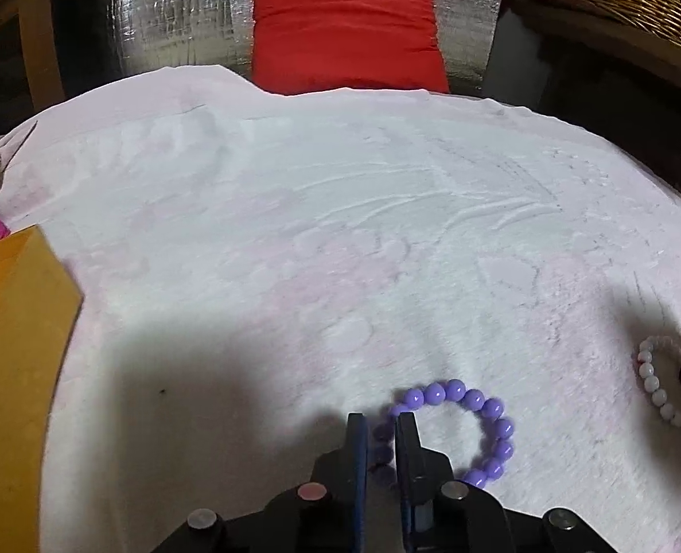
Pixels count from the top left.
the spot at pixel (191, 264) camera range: 20.0 centimeters
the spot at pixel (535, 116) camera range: 47.8 centimeters
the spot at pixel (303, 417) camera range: 13.5 centimeters
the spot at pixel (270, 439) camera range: 12.9 centimeters
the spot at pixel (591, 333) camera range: 16.0 centimeters
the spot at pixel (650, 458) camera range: 10.5 centimeters
